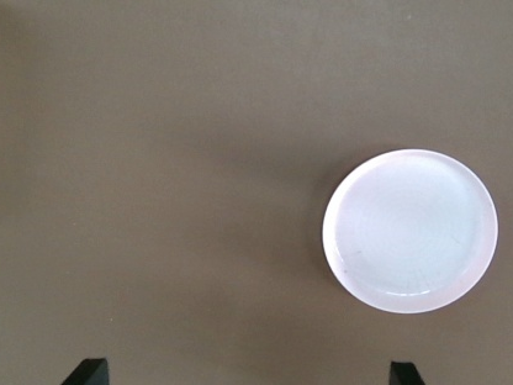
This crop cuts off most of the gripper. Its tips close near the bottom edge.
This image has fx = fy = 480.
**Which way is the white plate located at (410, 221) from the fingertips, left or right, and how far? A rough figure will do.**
15 centimetres right

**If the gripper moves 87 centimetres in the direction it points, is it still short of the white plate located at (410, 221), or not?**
Nope

